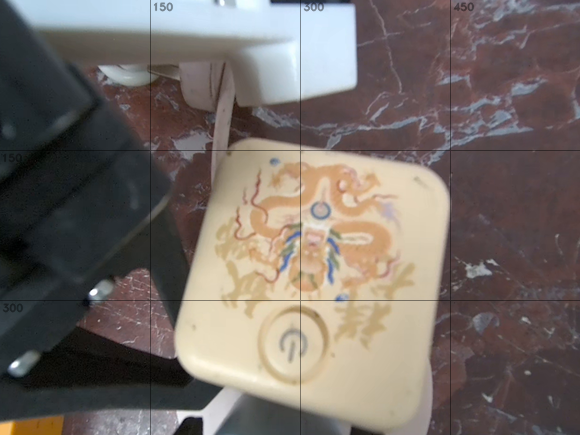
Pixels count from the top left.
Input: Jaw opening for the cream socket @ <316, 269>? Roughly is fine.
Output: about 6 cm
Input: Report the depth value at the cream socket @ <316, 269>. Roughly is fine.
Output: about 8 cm
